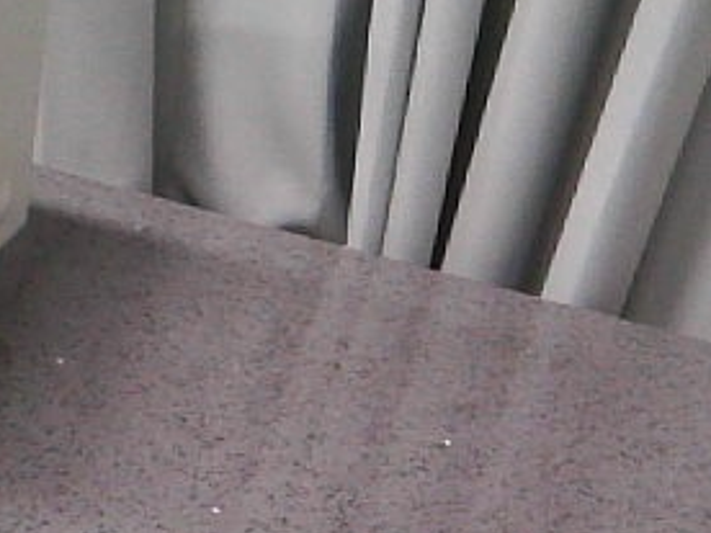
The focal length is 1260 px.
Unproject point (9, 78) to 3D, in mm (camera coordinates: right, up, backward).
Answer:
(-132, 71, -480)

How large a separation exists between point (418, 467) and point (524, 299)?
18.9 centimetres

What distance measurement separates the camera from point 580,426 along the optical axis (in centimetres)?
57.0

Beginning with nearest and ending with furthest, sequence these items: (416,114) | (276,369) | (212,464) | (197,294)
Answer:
(212,464)
(276,369)
(197,294)
(416,114)

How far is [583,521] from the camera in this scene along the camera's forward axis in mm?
503

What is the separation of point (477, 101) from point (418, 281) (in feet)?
0.328

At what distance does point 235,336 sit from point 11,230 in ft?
0.359

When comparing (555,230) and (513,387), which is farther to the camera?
(555,230)

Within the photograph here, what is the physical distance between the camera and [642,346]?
65.8 centimetres

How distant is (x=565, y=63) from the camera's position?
64.8 centimetres

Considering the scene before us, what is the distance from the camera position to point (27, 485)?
44.3cm

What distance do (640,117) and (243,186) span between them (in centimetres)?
22.2

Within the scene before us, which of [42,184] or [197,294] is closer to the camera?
[197,294]

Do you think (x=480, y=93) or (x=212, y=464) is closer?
(x=212, y=464)

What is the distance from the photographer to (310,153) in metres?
0.698

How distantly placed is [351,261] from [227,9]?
15.0cm

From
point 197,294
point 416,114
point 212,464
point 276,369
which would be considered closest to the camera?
point 212,464

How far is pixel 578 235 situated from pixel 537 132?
0.060m

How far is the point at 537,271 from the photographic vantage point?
2.330 ft

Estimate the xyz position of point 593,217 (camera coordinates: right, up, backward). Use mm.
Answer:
(125, 25, -669)

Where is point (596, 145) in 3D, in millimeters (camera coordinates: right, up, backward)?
(124, 62, -660)

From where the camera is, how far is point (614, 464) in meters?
0.546

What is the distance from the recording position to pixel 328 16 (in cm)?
66.0
